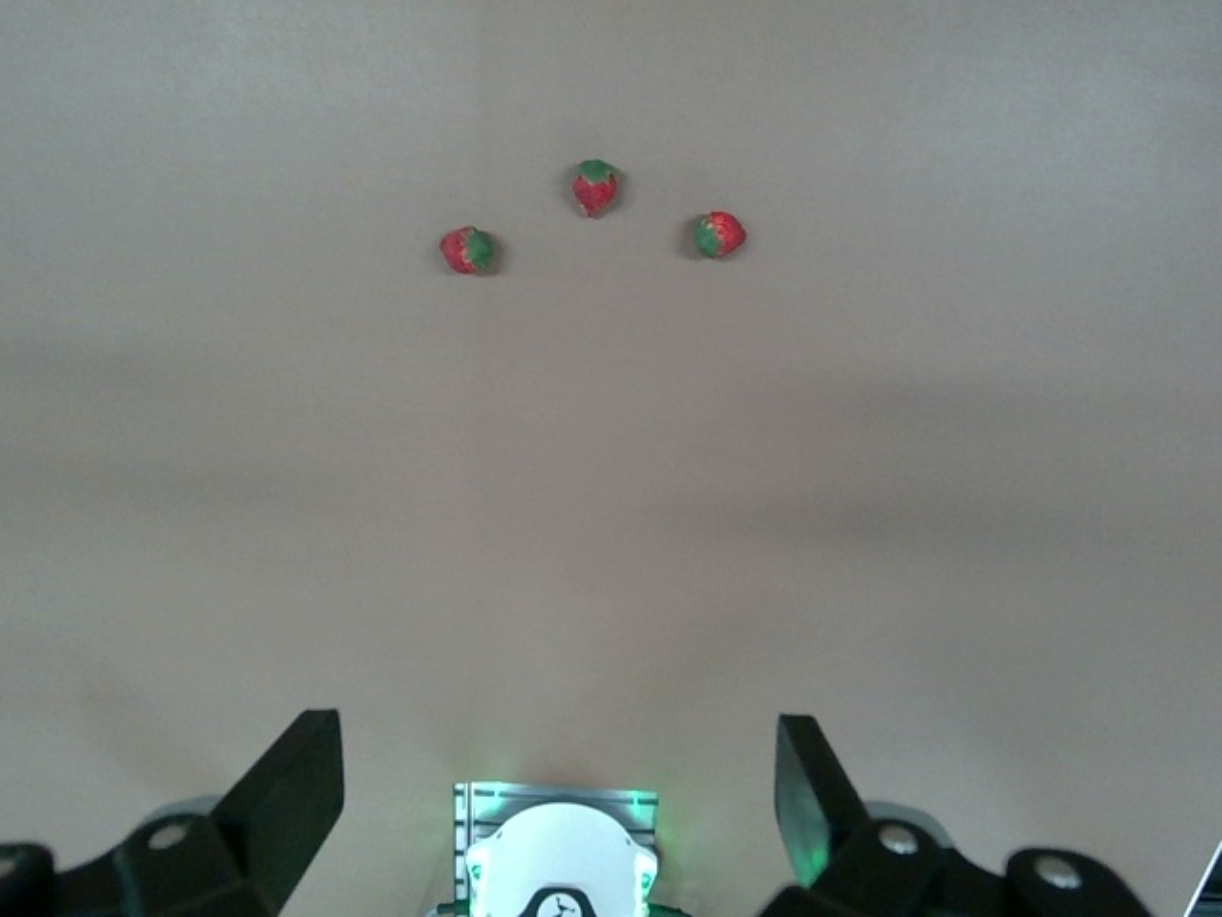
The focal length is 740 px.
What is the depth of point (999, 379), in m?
0.572
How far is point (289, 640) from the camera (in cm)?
64.9
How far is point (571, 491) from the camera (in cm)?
60.1
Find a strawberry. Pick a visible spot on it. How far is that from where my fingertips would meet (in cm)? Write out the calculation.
Where the fingertips would meet: at (567, 730), depth ~ 16.4 cm
Strawberry: at (596, 182), depth ~ 49.3 cm
Ahead = object depth - fingertip depth = 49.3 - 16.4 = 32.9 cm
Right of the fingertips ~ -0.2 cm
Down from the fingertips ~ -24.6 cm
Total distance = sqrt(ahead**2 + right**2 + down**2) = sqrt(32.9**2 + (-0.2)**2 + (-24.6)**2) = 41.1 cm
